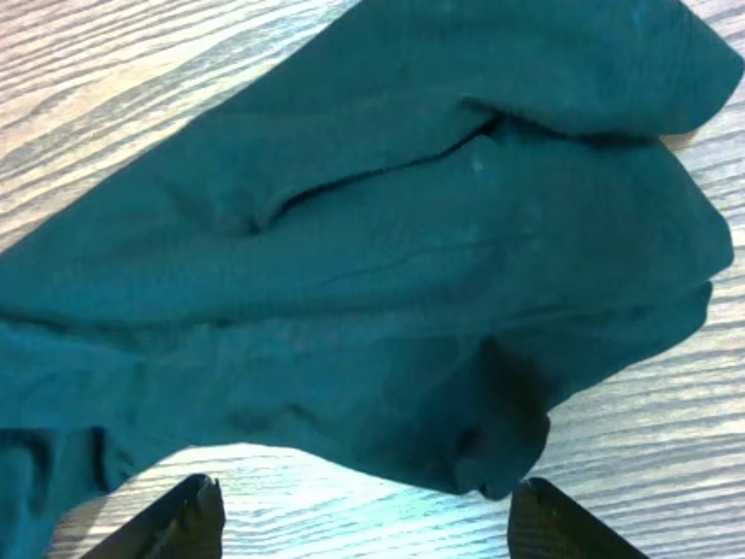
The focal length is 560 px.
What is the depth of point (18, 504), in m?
0.234
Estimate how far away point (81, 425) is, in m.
0.233
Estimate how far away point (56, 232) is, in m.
0.232
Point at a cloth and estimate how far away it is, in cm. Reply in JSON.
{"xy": [416, 237], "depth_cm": 19.7}
